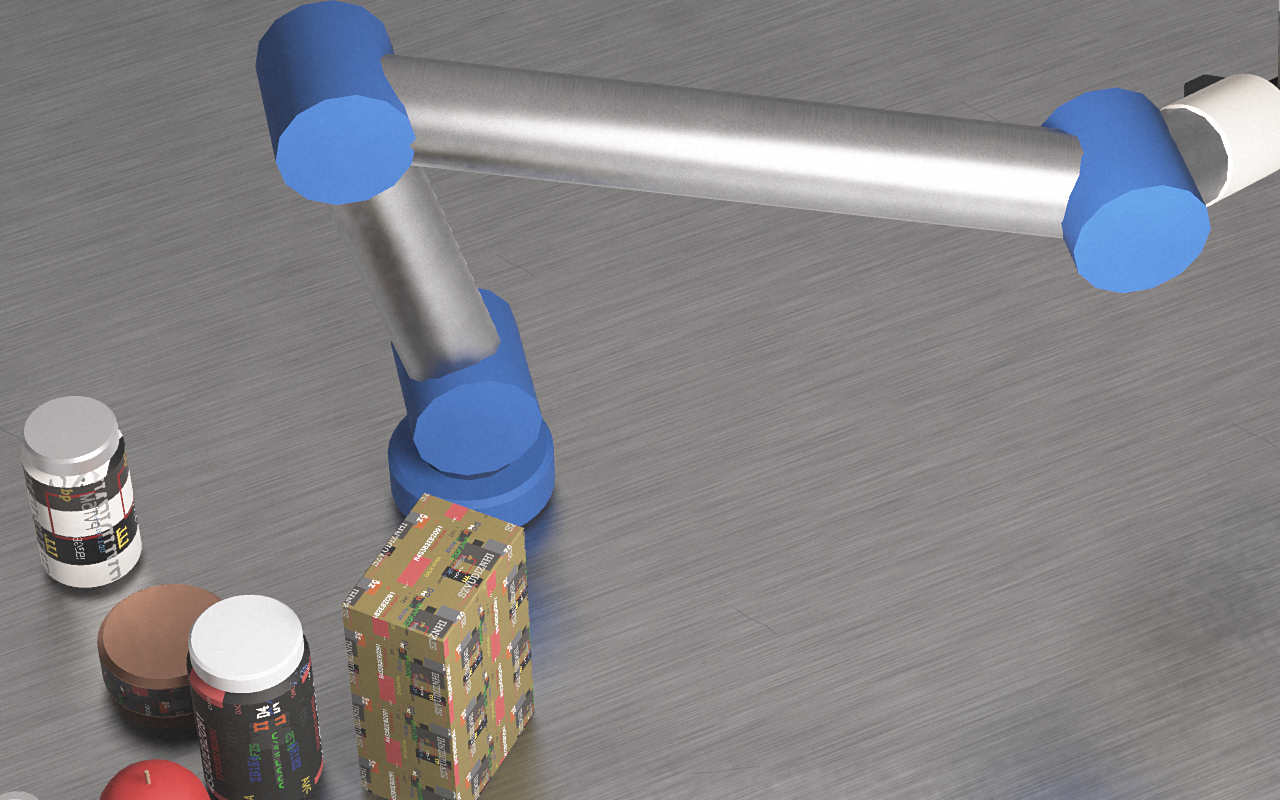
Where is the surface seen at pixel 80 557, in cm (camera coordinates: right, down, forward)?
(-34.7, 9.8, 225.3)

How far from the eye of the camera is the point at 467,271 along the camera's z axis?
7.225 ft

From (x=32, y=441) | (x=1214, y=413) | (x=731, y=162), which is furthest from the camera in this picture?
(x=1214, y=413)

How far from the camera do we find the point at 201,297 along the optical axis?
2.47 m

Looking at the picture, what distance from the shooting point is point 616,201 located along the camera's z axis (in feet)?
8.30

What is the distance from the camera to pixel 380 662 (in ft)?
6.78

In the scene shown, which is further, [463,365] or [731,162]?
[463,365]

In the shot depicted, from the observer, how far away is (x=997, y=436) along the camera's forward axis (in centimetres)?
236.2

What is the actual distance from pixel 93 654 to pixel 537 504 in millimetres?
294

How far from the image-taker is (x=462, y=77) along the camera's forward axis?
2074 millimetres

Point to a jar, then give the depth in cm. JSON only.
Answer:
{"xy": [254, 700], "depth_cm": 207.6}

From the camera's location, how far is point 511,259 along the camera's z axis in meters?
2.49

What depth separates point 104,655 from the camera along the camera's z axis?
7.205ft

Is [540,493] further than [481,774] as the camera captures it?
Yes

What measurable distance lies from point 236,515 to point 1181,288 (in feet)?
2.15

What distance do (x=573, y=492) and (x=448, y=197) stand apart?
30.1 centimetres

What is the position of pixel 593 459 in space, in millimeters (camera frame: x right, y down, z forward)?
(-30, 39, 2353)

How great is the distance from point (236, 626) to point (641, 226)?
0.54 meters
